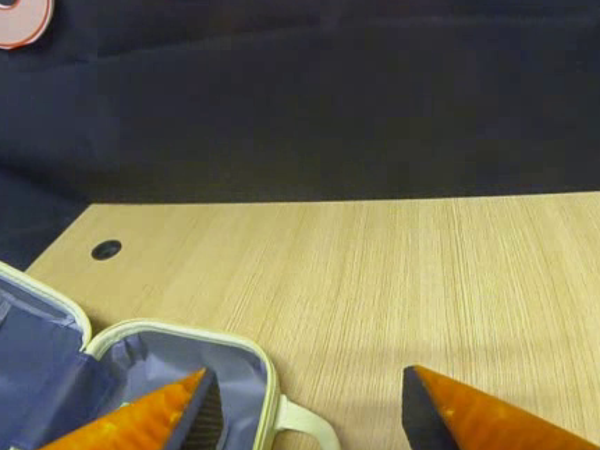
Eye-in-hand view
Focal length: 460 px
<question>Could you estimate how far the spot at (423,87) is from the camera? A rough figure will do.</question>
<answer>0.50 meters</answer>
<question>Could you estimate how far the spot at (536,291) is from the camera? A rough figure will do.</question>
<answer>0.47 meters</answer>
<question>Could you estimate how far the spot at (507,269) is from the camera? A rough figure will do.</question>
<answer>0.51 meters</answer>
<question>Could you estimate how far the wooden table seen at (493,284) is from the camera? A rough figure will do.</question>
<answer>0.49 meters</answer>
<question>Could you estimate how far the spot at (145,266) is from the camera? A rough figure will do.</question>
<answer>0.63 meters</answer>
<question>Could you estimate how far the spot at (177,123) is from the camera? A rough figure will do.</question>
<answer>0.60 meters</answer>
